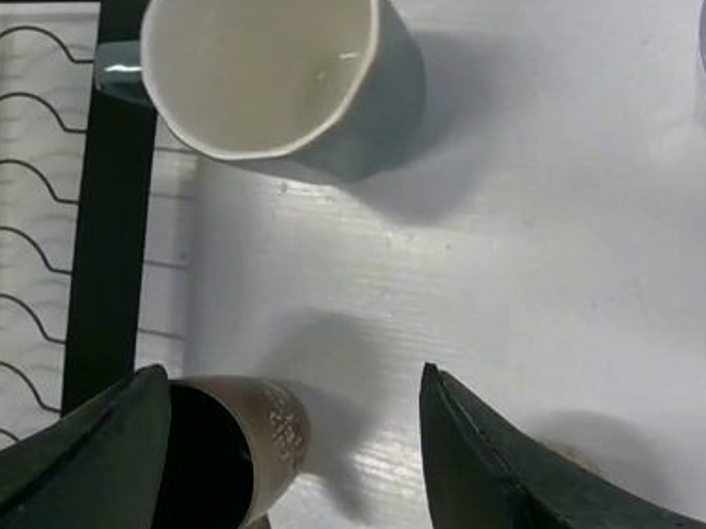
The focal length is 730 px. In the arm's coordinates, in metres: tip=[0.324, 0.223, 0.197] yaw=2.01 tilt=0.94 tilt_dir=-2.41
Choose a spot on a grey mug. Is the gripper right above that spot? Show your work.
Grey mug: at (267, 30)
Spot straight below the gripper: (464, 340)
Offset right in the picture ~ -0.058 m
Offset up in the picture ~ 0.118 m
Picture right, in the arm's axes = (cos(yaw), sin(yaw)) = (cos(2.01), sin(2.01)) = (-0.425, 0.905)
Picture up, in the arm's axes = (-sin(yaw), cos(yaw)) = (-0.905, -0.425)
Move = offset right * picture right + offset up * picture up = -0.058 * (-0.425, 0.905) + 0.118 * (-0.905, -0.425) = (-0.082, -0.103) m
Target = tip + move = (0.324, 0.223) + (-0.082, -0.103) = (0.242, 0.120) m
Length of the move = sqrt((-0.082)**2 + (-0.103)**2) = 0.132 m
Lined up (within 0.02 m)? 0.132 >= 0.02, so no
